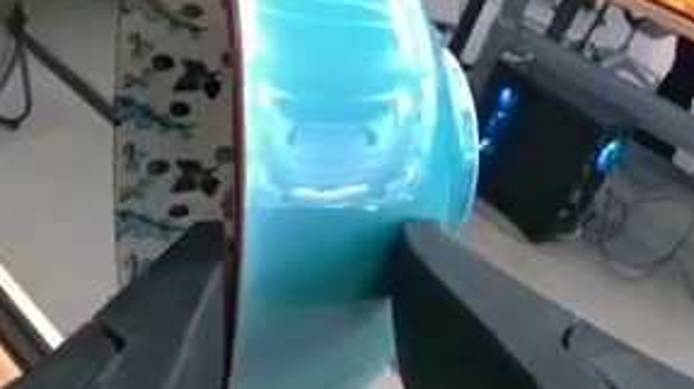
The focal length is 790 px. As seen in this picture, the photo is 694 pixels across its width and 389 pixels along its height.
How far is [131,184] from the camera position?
6.78 inches

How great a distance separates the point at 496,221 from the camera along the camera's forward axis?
3033 millimetres

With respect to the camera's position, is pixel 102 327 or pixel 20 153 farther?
pixel 20 153

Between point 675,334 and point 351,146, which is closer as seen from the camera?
point 351,146

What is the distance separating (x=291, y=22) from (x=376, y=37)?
0.013 m

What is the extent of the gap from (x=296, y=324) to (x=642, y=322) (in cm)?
288.2

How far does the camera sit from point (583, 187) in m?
2.975

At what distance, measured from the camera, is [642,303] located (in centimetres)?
289.3

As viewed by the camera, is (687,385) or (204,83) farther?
(204,83)

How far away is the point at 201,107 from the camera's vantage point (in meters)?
0.168

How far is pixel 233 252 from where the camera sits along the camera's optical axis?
0.312ft

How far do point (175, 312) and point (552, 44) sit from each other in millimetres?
3393

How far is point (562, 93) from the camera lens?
2945mm

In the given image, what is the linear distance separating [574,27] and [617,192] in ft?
2.577

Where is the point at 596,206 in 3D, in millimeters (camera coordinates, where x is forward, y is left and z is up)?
(3300, -977, -38)

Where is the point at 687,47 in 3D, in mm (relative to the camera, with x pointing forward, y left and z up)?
(3445, -1415, 629)

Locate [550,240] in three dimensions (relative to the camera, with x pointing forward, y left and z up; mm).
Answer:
(3049, -735, -161)

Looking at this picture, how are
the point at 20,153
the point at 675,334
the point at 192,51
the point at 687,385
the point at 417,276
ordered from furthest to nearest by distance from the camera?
the point at 675,334
the point at 20,153
the point at 192,51
the point at 417,276
the point at 687,385

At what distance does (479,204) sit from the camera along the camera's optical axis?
3122 millimetres

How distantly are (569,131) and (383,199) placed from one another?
2923mm

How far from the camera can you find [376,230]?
4.08 inches

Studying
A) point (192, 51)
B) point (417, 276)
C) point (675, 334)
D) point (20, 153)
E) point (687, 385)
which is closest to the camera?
point (687, 385)

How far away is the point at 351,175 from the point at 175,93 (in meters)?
0.080
